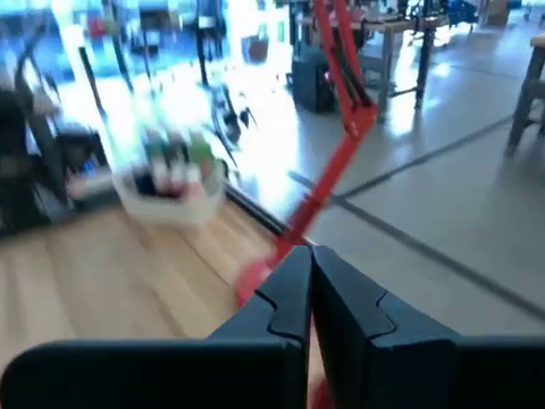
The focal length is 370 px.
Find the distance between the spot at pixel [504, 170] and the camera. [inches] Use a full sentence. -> The distance from the camera to the spot at pixel [504, 170] is 98.5 inches.
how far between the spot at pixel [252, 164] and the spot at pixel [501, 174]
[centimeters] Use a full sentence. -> The estimated distance from the spot at pixel [501, 174] to the spot at pixel [252, 164] is 177.1 centimeters.
